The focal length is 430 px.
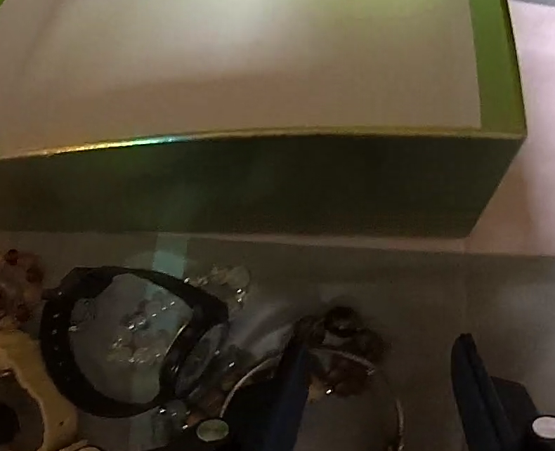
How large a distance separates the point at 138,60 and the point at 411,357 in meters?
0.19

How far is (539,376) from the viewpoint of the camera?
0.394ft

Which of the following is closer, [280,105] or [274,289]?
[274,289]

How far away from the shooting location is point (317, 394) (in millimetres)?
137

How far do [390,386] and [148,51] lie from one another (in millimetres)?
191

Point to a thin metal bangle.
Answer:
(388, 413)

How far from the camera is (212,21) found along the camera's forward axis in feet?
0.66

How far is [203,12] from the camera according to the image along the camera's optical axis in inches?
8.09

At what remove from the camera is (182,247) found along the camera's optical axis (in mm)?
167

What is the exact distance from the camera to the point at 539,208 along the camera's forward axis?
138 millimetres

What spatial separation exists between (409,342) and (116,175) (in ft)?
0.34

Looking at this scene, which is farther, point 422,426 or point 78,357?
point 78,357

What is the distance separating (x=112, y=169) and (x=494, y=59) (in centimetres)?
10.5

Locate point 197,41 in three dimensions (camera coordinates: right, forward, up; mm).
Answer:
(-43, 199, 89)

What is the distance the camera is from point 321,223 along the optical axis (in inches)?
5.60

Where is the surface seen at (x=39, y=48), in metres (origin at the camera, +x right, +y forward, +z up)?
(-0.162, 0.236, 0.112)

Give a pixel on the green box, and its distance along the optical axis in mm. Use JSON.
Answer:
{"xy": [220, 180], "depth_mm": 115}

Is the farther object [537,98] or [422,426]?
[537,98]

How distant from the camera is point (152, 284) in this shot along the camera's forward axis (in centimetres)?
16.5
